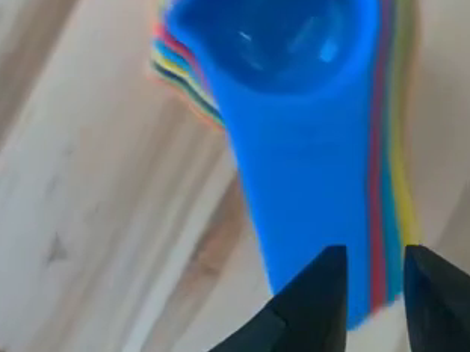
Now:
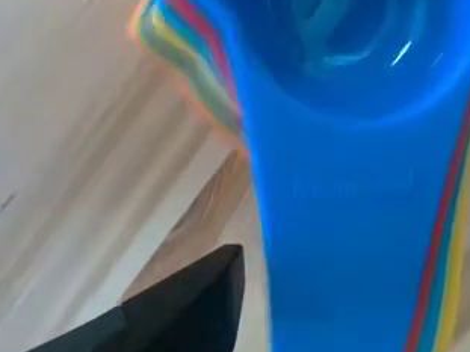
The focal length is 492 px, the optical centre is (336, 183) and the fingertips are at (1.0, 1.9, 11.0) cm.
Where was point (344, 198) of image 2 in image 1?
[298, 154]
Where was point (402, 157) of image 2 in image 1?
[332, 120]
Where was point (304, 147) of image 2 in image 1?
[261, 121]
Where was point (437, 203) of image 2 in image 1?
[367, 149]
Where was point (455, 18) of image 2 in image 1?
[352, 19]
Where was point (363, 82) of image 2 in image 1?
[300, 74]
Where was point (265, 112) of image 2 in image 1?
[235, 102]
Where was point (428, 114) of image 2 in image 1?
[343, 86]
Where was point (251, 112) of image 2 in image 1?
[225, 104]
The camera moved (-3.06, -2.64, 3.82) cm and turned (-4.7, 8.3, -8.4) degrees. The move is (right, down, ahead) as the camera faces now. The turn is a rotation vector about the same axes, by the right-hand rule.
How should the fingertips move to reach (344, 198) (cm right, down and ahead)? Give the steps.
Same point in image 1: (298, 154)
Lens distortion: small
Corrected for the turn = (298, 154) rotated by (4.7, -8.3, 8.4) degrees = (232, 101)
Parallax in x = 232 - 344 = -112 px
Pixels from centre = 232 - 336 = -104 px
Depth = (focal length × move right - pixels from centre × move ahead) / parallax = (492 × (-3.06) - (-104) × 3.82) / (-112) = (-1505.52 - (-397.28)) / (-112) = -1108.24 / (-112) = 9.9 cm
Right of the camera = (x - centre x) × depth / focal length = (344 - 336) × 9.9 / 492 = 0.2 cm
Down from the camera = (y - centre y) × depth / focal length = (198 - 183) × 9.9 / 492 = 0.3 cm
Offset = (right, down, depth) - fingertips = (0.2, 0.3, 9.9) - (1.0, 1.9, 11.0) = (-0.8, -1.6, -1.1) cm
If I closed now, would that point be between the fingertips? no
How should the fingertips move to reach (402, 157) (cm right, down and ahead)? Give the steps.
Same point in image 1: (332, 120)
Lens distortion: small
Corrected for the turn = (332, 120) rotated by (4.7, -8.3, 8.4) degrees = (272, 72)
Parallax in x = 272 - 402 = -130 px
Pixels from centre = 272 - 336 = -64 px
Depth = (focal length × move right - pixels from centre × move ahead) / parallax = (492 × (-3.06) - (-64) × 3.82) / (-130) = (-1505.52 - (-244.48)) / (-130) = -1261.04 / (-130) = 9.7 cm
Right of the camera = (x - centre x) × depth / focal length = (402 - 336) × 9.7 / 492 = 1.3 cm
Down from the camera = (y - centre y) × depth / focal length = (157 - 183) × 9.7 / 492 = -0.5 cm
Offset = (right, down, depth) - fingertips = (1.3, -0.5, 9.7) - (1.0, 1.9, 11.0) = (0.3, -2.4, -1.3) cm
If I closed now, would that point be between the fingertips? no
